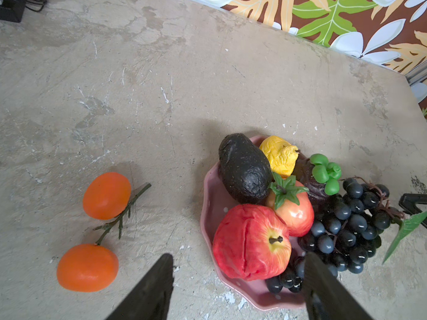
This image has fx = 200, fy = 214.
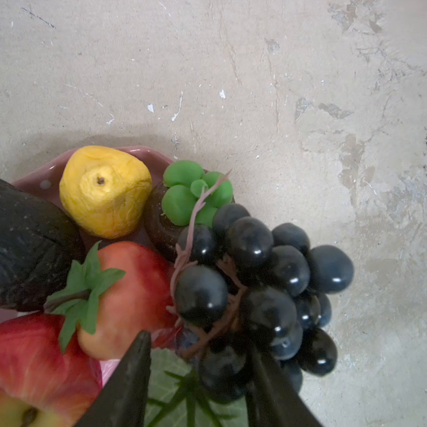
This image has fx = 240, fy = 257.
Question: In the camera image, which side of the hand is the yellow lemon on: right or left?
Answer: left

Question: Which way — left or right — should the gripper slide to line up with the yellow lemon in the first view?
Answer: right

